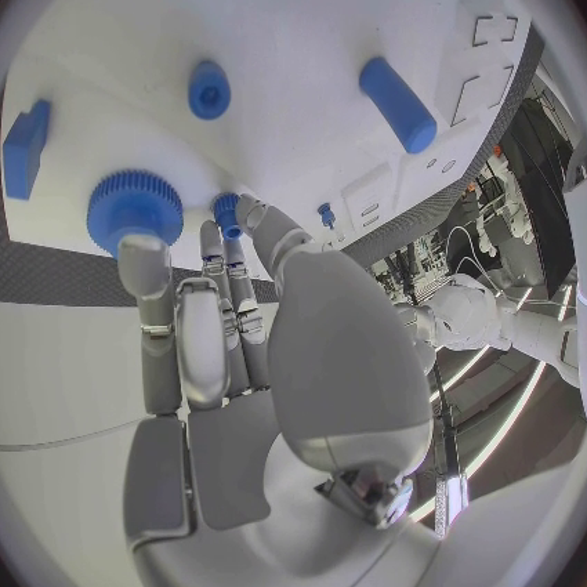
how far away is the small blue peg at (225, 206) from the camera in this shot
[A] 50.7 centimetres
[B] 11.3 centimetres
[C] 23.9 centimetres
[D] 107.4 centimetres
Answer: [B]
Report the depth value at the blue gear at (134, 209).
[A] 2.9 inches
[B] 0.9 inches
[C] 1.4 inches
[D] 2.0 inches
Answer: [A]
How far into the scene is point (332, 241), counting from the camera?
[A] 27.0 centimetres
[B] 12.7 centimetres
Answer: [A]
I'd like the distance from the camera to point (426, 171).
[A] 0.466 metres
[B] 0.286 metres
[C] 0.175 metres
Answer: [C]
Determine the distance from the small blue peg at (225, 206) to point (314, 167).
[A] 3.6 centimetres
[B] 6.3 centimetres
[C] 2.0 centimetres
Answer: [B]
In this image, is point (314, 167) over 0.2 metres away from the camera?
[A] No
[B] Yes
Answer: [A]
